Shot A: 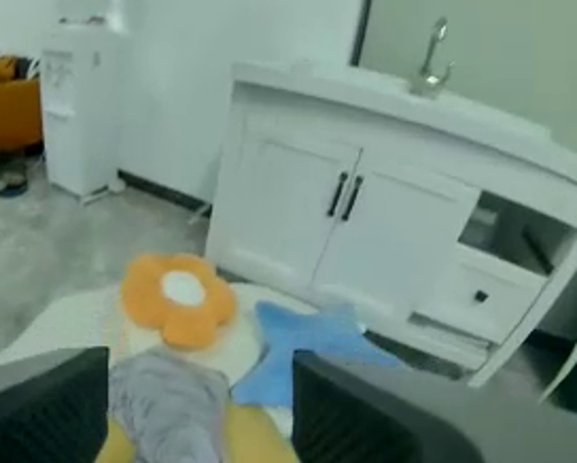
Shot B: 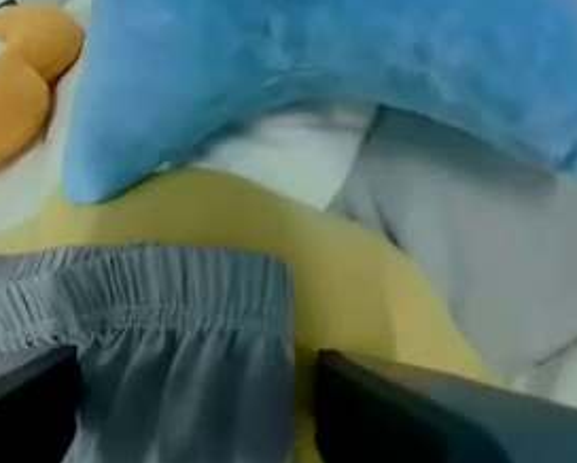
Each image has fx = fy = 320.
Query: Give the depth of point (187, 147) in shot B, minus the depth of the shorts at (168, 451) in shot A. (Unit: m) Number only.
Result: -0.271
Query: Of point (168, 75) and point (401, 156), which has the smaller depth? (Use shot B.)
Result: point (168, 75)
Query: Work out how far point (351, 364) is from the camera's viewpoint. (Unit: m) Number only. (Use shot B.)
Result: 0.085
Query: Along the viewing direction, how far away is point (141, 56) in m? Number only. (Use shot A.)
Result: 1.203
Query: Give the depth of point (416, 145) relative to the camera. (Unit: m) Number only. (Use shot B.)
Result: 0.156
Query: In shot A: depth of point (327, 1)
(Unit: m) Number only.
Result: 0.978
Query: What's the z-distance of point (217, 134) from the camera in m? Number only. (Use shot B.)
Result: 0.161
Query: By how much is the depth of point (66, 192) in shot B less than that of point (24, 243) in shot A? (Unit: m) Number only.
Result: 0.854
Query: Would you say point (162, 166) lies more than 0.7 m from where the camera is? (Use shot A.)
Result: Yes
